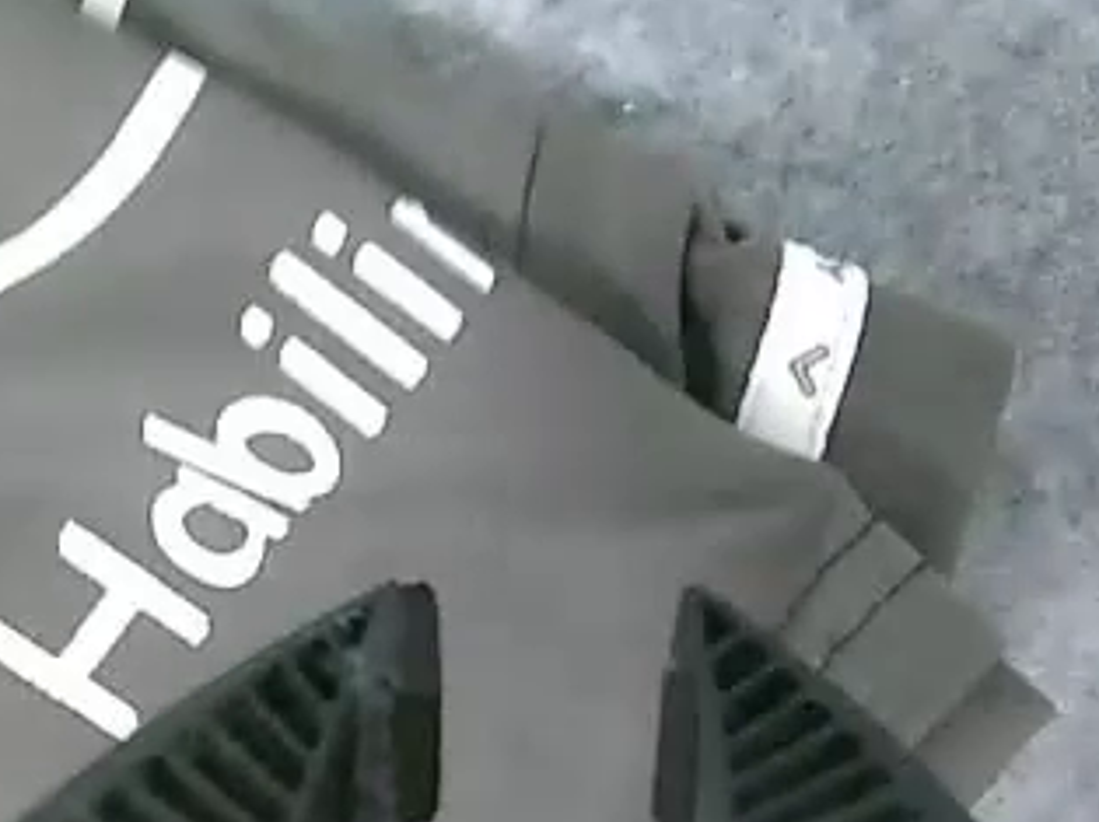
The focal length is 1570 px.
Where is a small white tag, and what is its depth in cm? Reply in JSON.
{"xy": [806, 351], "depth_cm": 17.0}
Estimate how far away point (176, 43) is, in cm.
17.2
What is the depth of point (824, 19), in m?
0.18
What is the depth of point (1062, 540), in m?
0.19
